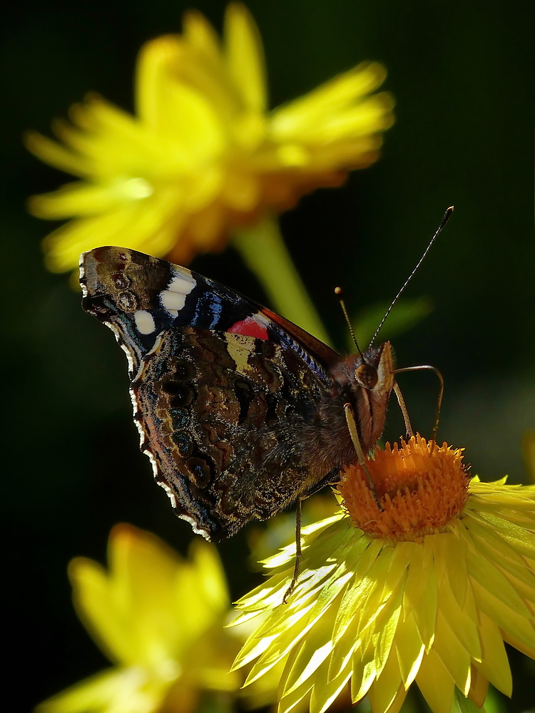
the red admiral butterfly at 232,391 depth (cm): 15.7
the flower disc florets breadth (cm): 1.4
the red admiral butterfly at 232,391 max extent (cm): 4.0
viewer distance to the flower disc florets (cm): 14.5
